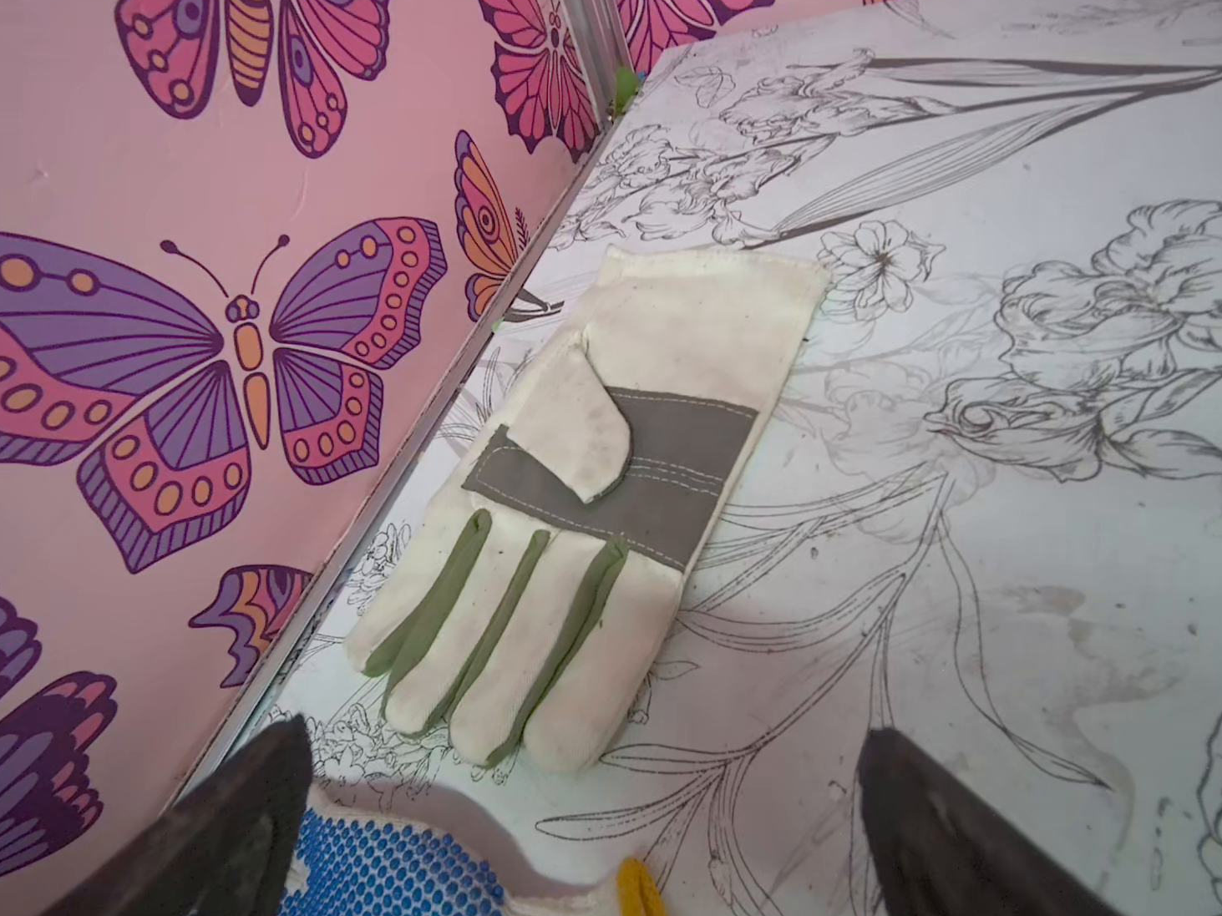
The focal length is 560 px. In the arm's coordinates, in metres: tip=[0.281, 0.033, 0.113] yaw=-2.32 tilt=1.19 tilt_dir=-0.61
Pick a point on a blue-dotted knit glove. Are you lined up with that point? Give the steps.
Blue-dotted knit glove: at (390, 884)
Going straight down, the gripper lands at: (700, 839)
Error right in the image: about -0.095 m
Error up in the image: about -0.009 m
Image right, in the arm's axes = (cos(yaw), sin(yaw)) = (cos(-2.32), sin(-2.32)) = (-0.681, -0.732)
Image up, in the arm's axes = (-sin(yaw), cos(yaw)) = (0.732, -0.681)
Move = error right * image right + error up * image up = -0.095 * (-0.681, -0.732) + (-0.009) * (0.732, -0.681) = (0.058, 0.076) m
Goal = tip + move = (0.281, 0.033) + (0.058, 0.076) = (0.339, 0.109) m
Length of the move = sqrt(0.058^2 + 0.076^2) = 0.096 m
Lined up (within 0.02 m)? 0.096 >= 0.02, so no
